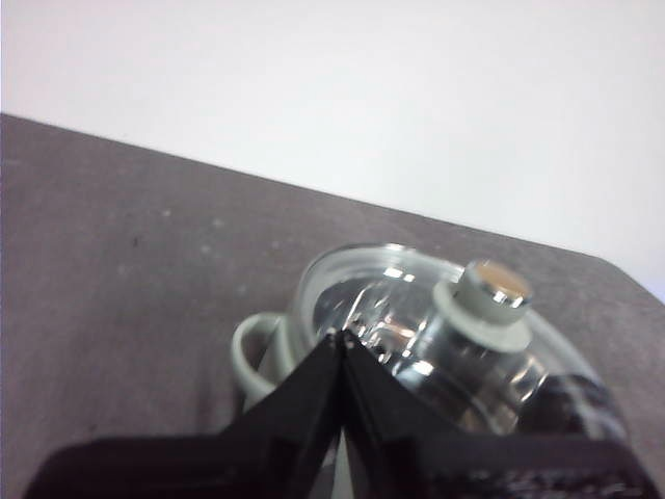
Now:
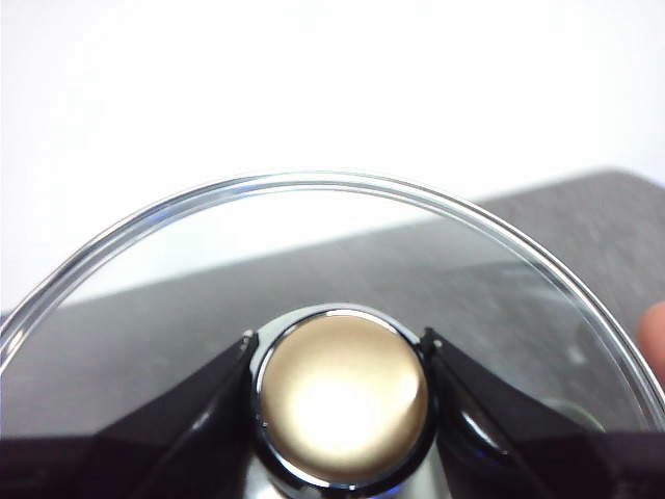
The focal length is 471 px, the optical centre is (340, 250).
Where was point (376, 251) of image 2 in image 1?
[389, 226]
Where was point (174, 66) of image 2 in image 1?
out of view
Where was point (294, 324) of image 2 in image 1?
moved
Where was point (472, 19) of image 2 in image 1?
[556, 58]
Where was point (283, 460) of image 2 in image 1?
moved
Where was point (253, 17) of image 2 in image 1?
out of view
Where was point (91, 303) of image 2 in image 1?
[109, 147]
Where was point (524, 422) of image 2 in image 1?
on the gripper
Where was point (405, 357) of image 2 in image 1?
moved
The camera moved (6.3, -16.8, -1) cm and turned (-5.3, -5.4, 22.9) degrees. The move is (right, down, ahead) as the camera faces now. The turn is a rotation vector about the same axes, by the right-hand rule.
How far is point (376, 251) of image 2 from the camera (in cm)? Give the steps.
Match in image 1: (389, 226)
Lens distortion: small
Without the rotation = (389, 226) rotated by (5.3, 5.4, -22.9) degrees = (412, 156)
Disparity in y = 156 - 251 = -95 px
Pixels from centre = 156 - 250 = -94 px
Depth = (focal length × move down - pixels from centre × move ahead) / disparity = (471 × (-16.8) - (-94) × (-1)) / (-95) = (-7912.8 - 94) / (-95) = -8006.8 / (-95) = 84.3 cm
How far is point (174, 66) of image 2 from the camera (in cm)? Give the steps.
Match in image 1: out of view, so can't triangulate
Depth by eye ≈ 63.0 cm
